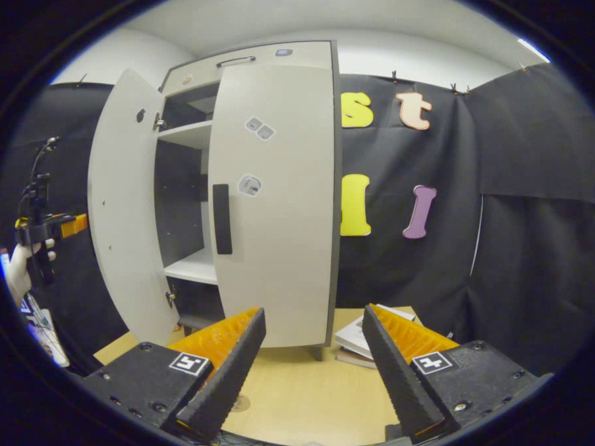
<question>which one is more distant the point at [256, 375] or the dark handle @ [221, 218]</question>
<answer>point at [256, 375]</answer>
<question>For the point at [464, 176] and the point at [306, 118], which is farther from the camera?</question>
<answer>point at [464, 176]</answer>
<question>From the camera, how far is the point at [273, 277]? Answer in mm. No need to be exact.</question>
<answer>459</answer>
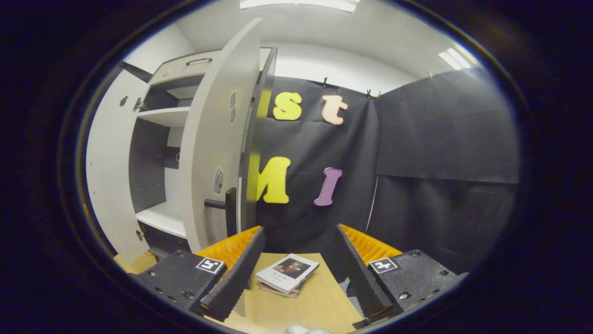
<question>which one is more distant the point at [257, 73] or the point at [325, 241]</question>
<answer>point at [325, 241]</answer>
<question>For the point at [234, 79] and the point at [350, 195], which is farther from the camera?</question>
<answer>point at [350, 195]</answer>
<question>From the camera, how far is the point at [179, 111]? Answer in mm. No need to be exact.</question>
<answer>302</answer>
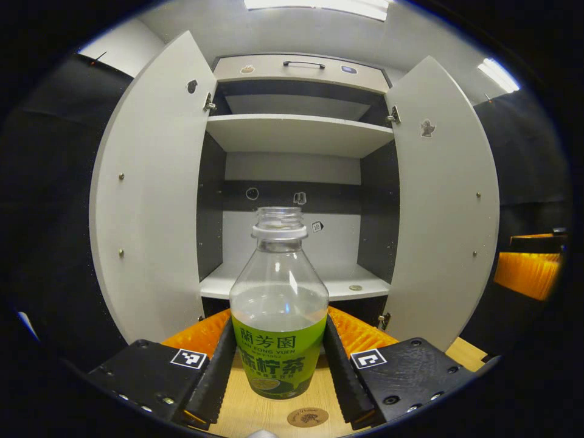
<question>which one is more distant the point at [192, 356] or the point at [370, 310]</question>
<answer>point at [370, 310]</answer>
<question>For the point at [139, 238] and the cabinet @ [293, 134], which is farther from the camera?</question>
<answer>cabinet @ [293, 134]</answer>
<question>From the camera, how far is the point at [134, 258]? Answer in mm. No need to be exact.</question>
<answer>169</answer>
